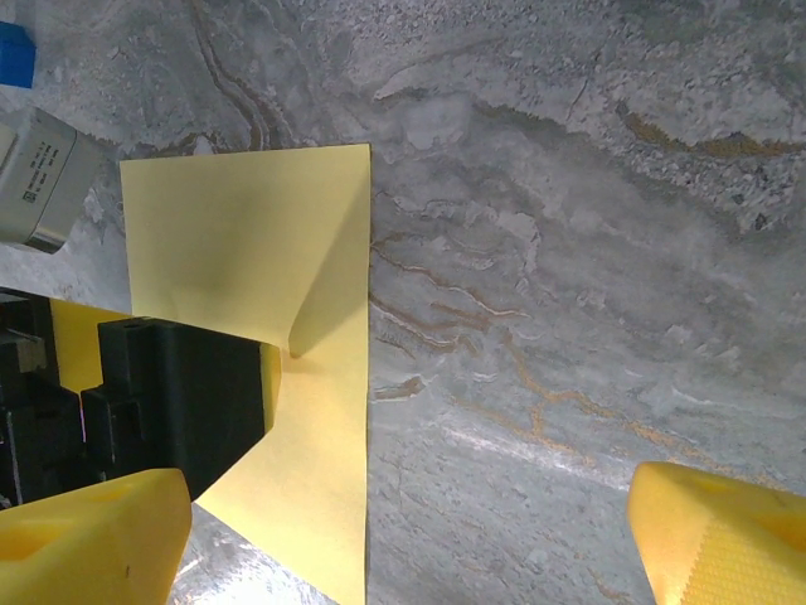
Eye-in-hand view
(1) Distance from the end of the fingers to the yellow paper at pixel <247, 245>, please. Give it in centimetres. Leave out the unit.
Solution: 16.1
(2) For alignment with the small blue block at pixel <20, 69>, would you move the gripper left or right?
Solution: left
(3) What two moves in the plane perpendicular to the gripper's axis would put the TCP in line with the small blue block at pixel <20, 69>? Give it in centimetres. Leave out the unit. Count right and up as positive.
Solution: [-27.0, 7.4]
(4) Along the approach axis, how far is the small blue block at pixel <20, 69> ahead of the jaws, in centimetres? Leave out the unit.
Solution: 31.3
